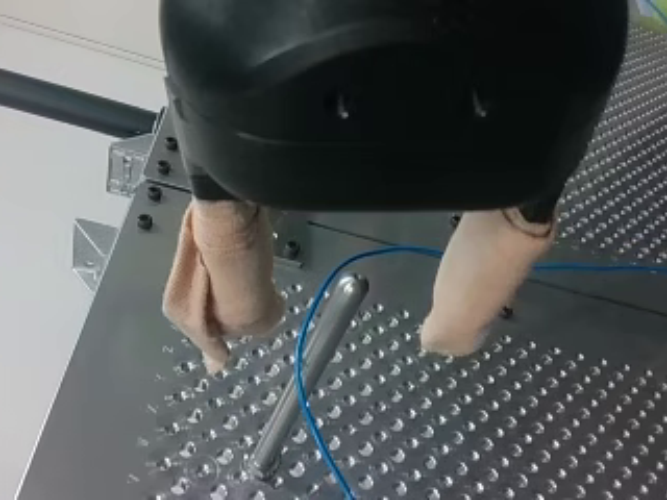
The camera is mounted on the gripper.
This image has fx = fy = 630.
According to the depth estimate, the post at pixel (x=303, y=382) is 10.6 in from the camera.
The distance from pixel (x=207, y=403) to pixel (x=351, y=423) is 3.4 in.
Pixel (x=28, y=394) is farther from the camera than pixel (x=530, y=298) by 20.2 in.
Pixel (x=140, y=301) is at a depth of 15.2 in.
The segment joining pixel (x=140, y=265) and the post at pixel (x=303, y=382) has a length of 7.2 in.
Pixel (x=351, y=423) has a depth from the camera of 14.7 in.
